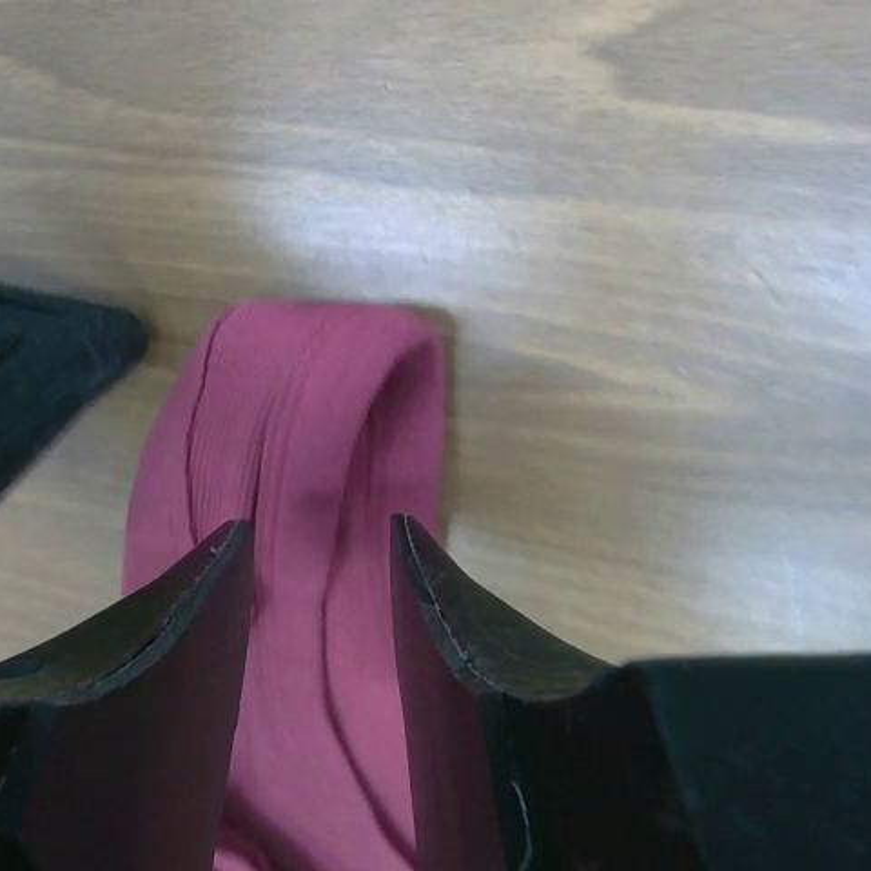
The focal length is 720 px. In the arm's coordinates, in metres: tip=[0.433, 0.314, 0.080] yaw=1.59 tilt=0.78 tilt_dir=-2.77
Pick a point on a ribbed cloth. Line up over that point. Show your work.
Ribbed cloth: at (302, 421)
Where the gripper would land: (371, 493)
Gap right in the picture ≈ -0.016 m
Gap up in the picture ≈ 0.018 m
Picture right, in the arm's axes = (cos(yaw), sin(yaw)) = (cos(1.59), sin(1.59)) = (-0.019, 1.000)
Picture up, in the arm's axes = (-sin(yaw), cos(yaw)) = (-1.000, -0.019)
Move = gap right × picture right + gap up × picture up = -0.016 × (-0.019, 1.000) + 0.018 × (-1.000, -0.019) = (-0.018, -0.016) m
Target = tip + move = (0.433, 0.314) + (-0.018, -0.016) = (0.415, 0.298) m
Distance to move = √((-0.018)² + (-0.016)²) = 0.024 m
Lined up already (within 0.02 m)? 0.024 ≥ 0.02, so no
